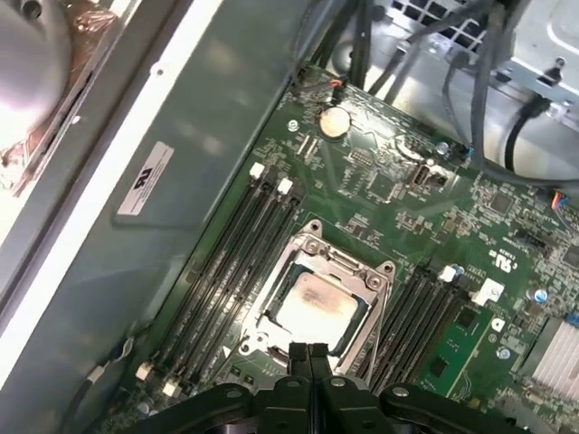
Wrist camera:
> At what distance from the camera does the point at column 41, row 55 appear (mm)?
approx. 240 millimeters
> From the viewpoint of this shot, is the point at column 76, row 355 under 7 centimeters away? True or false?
false
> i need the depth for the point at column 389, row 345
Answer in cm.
approx. 23.5 centimeters
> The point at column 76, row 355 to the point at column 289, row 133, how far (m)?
approx. 0.175 meters
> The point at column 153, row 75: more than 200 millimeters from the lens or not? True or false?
false
